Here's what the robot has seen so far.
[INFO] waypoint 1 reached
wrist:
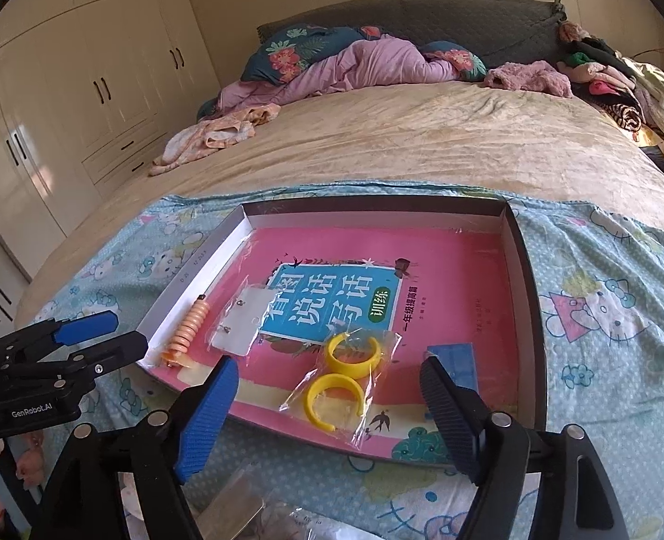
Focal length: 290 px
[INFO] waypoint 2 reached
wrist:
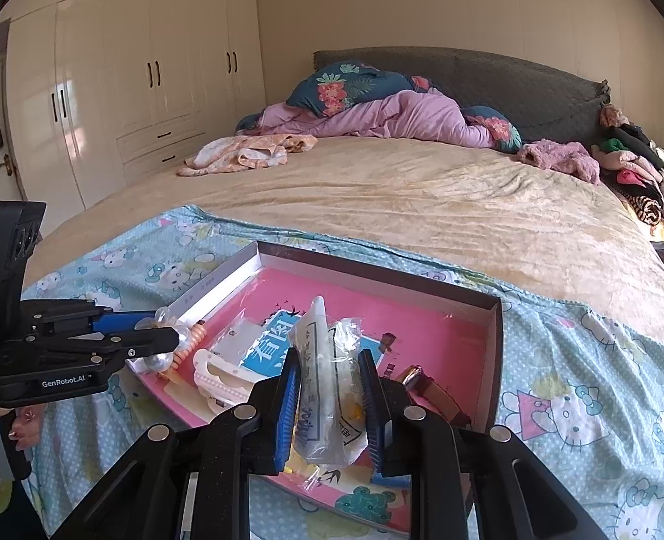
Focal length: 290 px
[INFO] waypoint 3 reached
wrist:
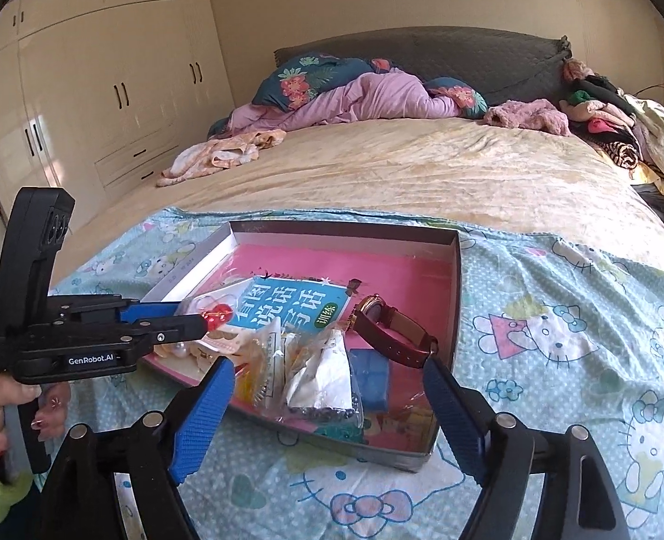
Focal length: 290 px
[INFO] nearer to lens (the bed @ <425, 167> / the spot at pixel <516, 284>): The spot at pixel <516, 284>
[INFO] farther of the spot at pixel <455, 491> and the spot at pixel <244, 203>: The spot at pixel <244, 203>
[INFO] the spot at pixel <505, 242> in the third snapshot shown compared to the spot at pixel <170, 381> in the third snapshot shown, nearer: The spot at pixel <170, 381> in the third snapshot shown
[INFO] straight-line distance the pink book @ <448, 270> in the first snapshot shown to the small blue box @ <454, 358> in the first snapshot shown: 10.3 centimetres
